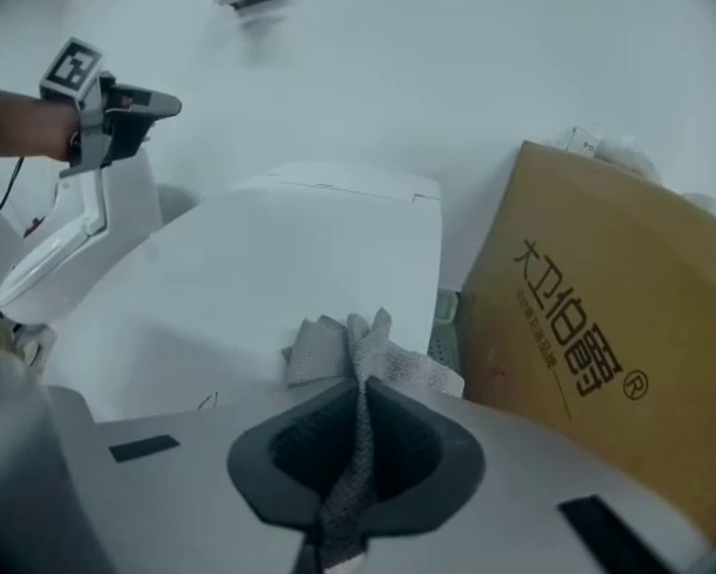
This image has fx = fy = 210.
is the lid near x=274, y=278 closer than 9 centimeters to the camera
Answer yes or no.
no
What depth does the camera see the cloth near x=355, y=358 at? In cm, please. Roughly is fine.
12
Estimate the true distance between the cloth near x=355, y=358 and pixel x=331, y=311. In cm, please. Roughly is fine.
6
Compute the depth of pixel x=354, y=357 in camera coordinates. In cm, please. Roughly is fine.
12
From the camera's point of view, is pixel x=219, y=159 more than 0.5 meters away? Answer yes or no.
yes
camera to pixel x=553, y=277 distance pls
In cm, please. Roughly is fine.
29
